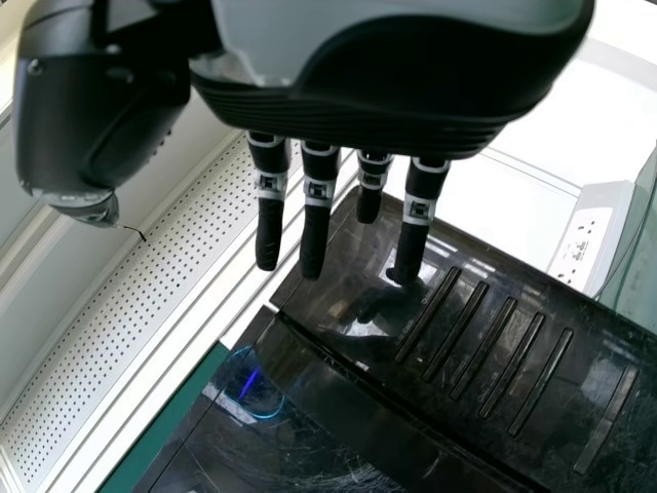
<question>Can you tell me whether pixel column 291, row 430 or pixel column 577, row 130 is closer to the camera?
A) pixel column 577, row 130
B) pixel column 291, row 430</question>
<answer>B</answer>
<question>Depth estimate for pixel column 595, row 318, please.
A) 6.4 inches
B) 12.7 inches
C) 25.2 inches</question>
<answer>A</answer>
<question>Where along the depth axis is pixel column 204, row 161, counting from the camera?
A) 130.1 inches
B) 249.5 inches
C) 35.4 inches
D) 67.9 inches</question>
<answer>C</answer>
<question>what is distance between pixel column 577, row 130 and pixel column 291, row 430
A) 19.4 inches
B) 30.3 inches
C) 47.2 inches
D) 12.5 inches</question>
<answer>B</answer>
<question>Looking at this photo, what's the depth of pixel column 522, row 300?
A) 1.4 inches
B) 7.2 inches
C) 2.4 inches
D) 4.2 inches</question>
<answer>B</answer>
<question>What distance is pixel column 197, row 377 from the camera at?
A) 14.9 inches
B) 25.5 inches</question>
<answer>B</answer>
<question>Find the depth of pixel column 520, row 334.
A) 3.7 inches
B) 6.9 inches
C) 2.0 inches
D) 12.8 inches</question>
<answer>B</answer>
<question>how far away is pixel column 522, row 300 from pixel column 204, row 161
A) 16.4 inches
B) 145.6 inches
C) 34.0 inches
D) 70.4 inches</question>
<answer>C</answer>
